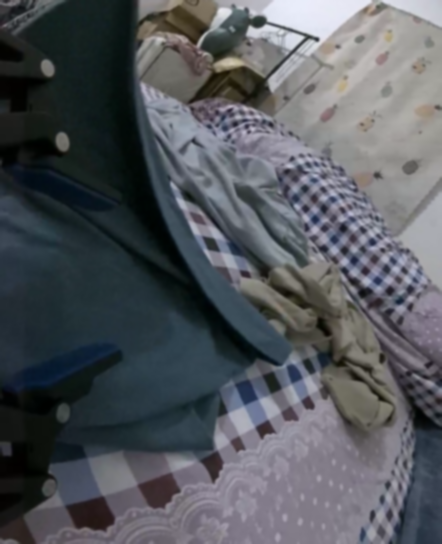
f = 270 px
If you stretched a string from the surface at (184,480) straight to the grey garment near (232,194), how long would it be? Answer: 0.389 m
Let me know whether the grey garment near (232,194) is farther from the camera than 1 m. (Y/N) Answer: N
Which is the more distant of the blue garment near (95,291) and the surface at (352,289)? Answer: the surface at (352,289)
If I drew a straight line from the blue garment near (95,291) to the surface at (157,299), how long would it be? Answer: 0.056 m
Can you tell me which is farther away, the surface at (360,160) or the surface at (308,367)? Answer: the surface at (360,160)
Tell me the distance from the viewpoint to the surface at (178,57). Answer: 1.154 m
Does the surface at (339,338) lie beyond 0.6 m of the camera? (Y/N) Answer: N
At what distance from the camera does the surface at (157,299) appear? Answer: 0.226 m
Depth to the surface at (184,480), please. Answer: 0.137 m
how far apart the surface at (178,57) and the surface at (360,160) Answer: 1.126 m
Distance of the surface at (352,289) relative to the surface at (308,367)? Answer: 0.465 m
